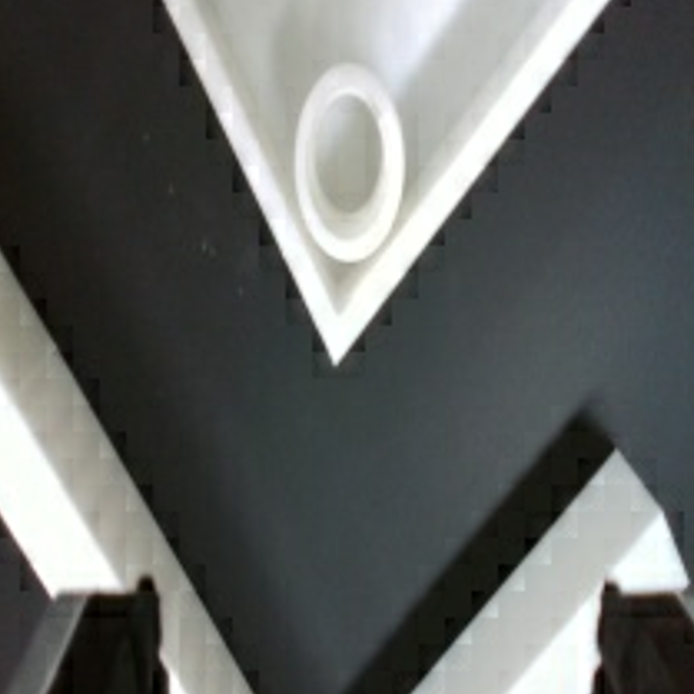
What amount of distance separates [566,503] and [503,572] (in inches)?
1.15

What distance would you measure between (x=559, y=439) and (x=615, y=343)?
0.029 m

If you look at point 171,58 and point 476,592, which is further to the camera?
point 476,592

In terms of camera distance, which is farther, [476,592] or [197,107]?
[476,592]

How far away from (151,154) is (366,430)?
95mm

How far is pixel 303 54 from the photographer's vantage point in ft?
0.571

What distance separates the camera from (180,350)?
19.1 cm

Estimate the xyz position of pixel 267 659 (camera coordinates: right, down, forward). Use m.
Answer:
(-0.033, 0.072, 0.214)

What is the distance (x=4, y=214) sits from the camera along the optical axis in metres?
0.179

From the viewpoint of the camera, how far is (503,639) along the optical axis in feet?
0.654

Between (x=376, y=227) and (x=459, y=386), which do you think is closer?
(x=376, y=227)

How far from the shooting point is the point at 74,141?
0.176m

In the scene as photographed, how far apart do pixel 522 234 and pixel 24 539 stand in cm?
17.9

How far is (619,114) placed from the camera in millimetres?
185

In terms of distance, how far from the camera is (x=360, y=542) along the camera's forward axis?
0.686 feet

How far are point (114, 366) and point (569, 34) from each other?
162 millimetres

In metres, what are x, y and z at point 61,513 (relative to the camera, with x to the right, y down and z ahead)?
(-0.092, 0.030, 0.170)

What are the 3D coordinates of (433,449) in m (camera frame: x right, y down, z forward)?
(0.033, 0.022, 0.203)

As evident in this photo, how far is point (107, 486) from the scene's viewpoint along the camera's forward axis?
0.587 ft

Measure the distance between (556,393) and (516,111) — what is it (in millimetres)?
75

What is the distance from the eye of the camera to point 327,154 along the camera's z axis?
179 mm
